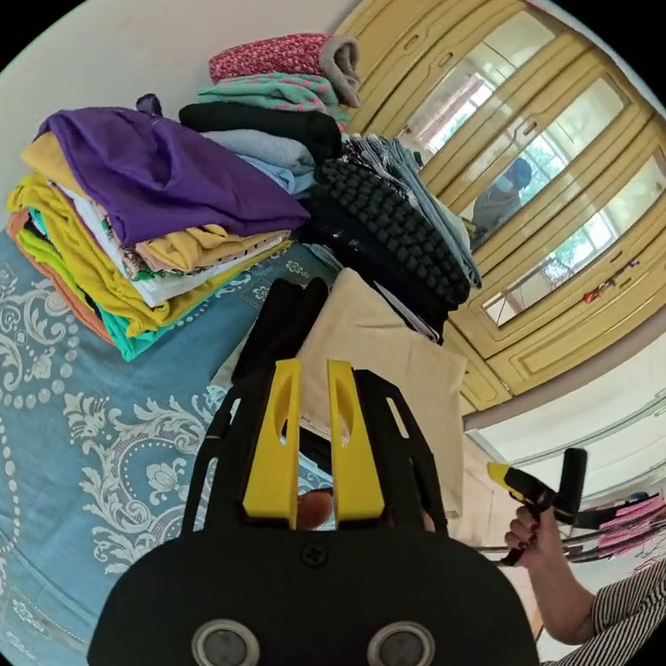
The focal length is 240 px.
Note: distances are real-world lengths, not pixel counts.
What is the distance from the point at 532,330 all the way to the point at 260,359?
51.25 inches

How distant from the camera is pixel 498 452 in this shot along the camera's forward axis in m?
1.471

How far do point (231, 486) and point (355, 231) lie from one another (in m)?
0.521

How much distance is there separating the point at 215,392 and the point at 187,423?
6.5cm

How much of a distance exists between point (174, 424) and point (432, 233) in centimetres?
54.2

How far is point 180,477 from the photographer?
214 mm

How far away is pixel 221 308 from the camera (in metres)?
0.377

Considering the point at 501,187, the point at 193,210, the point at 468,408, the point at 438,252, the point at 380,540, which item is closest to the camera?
the point at 380,540

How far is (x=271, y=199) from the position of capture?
0.326m

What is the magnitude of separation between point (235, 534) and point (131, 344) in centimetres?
25.0

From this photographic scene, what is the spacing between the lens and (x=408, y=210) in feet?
1.477

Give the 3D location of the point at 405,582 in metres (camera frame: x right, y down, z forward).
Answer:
(0.018, 0.053, 0.034)

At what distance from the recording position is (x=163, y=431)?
0.768 feet

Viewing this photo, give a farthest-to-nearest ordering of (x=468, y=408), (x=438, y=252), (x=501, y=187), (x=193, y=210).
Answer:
1. (x=468, y=408)
2. (x=501, y=187)
3. (x=438, y=252)
4. (x=193, y=210)

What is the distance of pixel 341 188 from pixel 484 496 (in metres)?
1.947

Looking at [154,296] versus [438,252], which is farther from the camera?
[438,252]

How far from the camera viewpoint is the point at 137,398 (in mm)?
237

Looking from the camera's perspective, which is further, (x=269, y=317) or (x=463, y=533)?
(x=463, y=533)

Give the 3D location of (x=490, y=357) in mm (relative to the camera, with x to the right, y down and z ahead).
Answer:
(874, 105, 1199)

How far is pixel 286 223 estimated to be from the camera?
370mm

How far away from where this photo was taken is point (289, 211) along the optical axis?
0.362 metres

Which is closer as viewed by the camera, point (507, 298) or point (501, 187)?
point (501, 187)

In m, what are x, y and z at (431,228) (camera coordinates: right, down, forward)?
(0.197, -0.212, 0.450)
